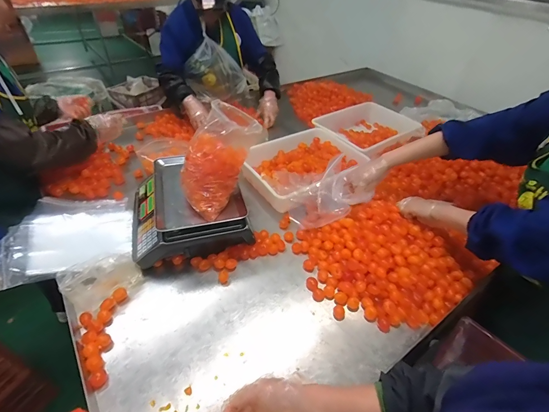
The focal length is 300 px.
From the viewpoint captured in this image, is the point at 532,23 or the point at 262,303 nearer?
the point at 262,303

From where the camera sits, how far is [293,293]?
2.561ft

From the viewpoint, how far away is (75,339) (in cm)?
64.2

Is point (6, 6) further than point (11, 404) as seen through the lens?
No

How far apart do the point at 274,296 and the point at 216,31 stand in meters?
1.19

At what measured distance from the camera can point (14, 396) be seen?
3.677ft

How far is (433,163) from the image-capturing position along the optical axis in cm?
112.1

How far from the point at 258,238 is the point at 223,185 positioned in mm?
206

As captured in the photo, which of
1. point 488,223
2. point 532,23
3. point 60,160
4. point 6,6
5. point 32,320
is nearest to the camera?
point 488,223

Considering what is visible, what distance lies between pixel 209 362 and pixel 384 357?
1.267 feet

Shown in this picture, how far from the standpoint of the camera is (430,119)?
148.0 centimetres

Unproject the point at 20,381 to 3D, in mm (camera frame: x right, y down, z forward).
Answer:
(-935, 646, 1097)

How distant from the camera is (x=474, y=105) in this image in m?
2.10

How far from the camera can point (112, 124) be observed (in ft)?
3.42

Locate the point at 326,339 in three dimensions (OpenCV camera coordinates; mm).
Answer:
(122, 314, 699)

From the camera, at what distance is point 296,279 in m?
0.80

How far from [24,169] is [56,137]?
12.7 centimetres

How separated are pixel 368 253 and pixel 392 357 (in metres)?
0.25

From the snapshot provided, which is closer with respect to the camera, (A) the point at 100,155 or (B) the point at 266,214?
(B) the point at 266,214

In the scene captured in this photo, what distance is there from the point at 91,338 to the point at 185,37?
121.5 cm

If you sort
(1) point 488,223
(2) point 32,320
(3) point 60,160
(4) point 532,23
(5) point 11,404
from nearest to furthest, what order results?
1. (1) point 488,223
2. (3) point 60,160
3. (5) point 11,404
4. (4) point 532,23
5. (2) point 32,320

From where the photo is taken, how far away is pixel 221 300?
0.75 meters

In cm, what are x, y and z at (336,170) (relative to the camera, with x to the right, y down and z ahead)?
(21.3, -12.3, 102.5)
